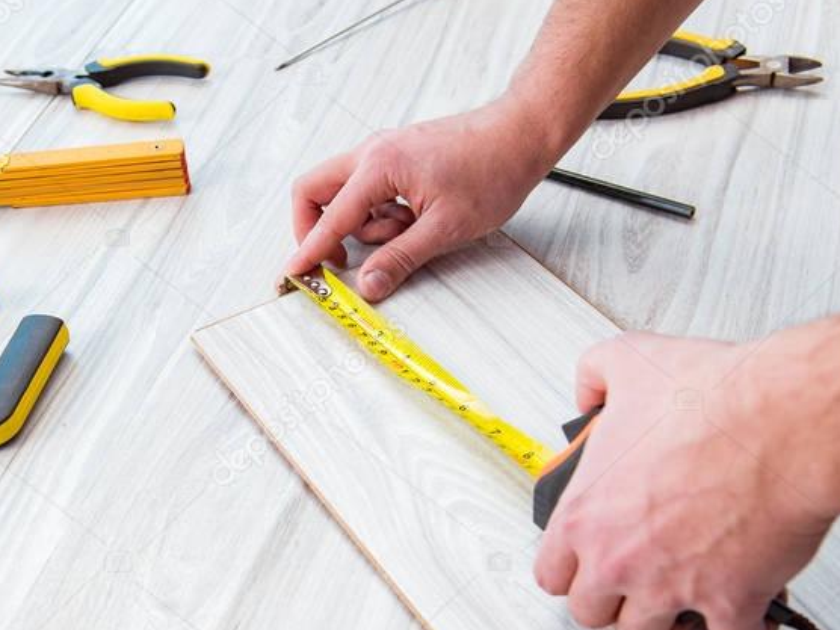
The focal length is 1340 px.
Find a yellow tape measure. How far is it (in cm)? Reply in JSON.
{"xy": [417, 367], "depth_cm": 80.0}
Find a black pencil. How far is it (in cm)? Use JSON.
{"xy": [620, 192], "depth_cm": 90.4}
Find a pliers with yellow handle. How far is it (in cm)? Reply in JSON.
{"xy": [712, 77], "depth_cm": 95.1}
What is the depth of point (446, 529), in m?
0.745
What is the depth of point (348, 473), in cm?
77.7
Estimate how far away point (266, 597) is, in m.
0.743
